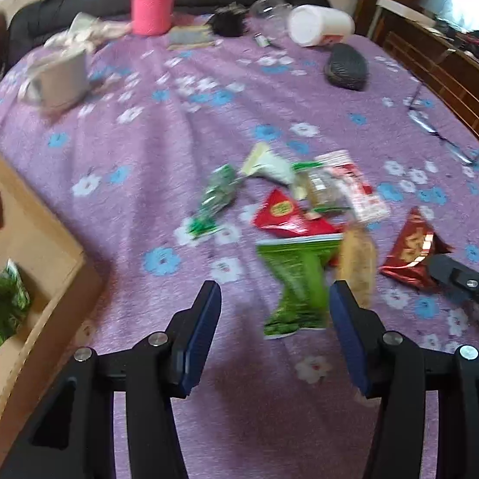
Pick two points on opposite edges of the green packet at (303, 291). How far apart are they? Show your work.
True size ≈ 5.5 cm
Opposite edges: (299, 237), (306, 329)
Size in the image = sqrt((306 - 299)^2 + (329 - 237)^2) = 92 px
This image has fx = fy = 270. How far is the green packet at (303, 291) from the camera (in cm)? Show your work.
Depth = focal length * true size / size in the image = 270 * 5.5 / 92 = 16.1 cm
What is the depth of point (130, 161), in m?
0.203
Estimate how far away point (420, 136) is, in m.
0.321
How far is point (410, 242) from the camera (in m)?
0.192
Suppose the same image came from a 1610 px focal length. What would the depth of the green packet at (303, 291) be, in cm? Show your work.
Depth = focal length * true size / size in the image = 1610 * 5.5 / 92 = 96.2 cm
